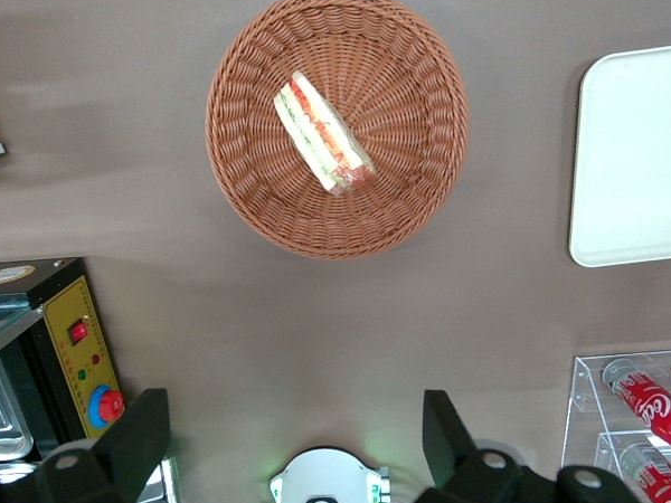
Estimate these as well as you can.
[request] Range to the point at (x=644, y=24) (mm)?
[reply] roughly 497 mm
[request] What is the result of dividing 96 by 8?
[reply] Twelve
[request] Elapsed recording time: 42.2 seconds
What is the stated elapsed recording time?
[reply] The stated elapsed recording time is 42.2 seconds.
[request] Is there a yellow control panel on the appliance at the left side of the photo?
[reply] Yes, there is.
[request] Tell me the distance from the viewpoint to the basket near (x=239, y=174). Answer in mm.
[reply] roughly 524 mm
[request] How far does the red button near (x=78, y=331) lie from the point of view of this shot (mm)?
[reply] roughly 569 mm
[request] does the point at (x=217, y=500) sit further than 1600 mm away from the lens
Return a boolean.
[reply] false
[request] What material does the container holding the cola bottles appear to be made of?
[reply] Clear plastic or acrylic
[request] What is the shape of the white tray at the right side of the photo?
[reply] Rectangular with rounded corners
